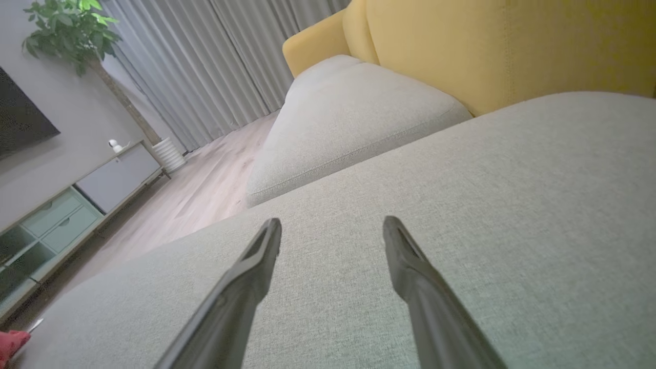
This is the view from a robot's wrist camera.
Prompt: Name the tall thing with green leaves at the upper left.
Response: It is a potted plant.

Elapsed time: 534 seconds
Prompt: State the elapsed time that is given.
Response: The elapsed time is 534 seconds.

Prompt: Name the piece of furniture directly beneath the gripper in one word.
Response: Sofa

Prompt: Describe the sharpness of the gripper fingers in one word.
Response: Blurry

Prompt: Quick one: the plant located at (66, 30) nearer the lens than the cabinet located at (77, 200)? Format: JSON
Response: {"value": false}

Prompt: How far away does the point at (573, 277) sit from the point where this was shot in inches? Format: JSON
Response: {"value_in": 5.8}

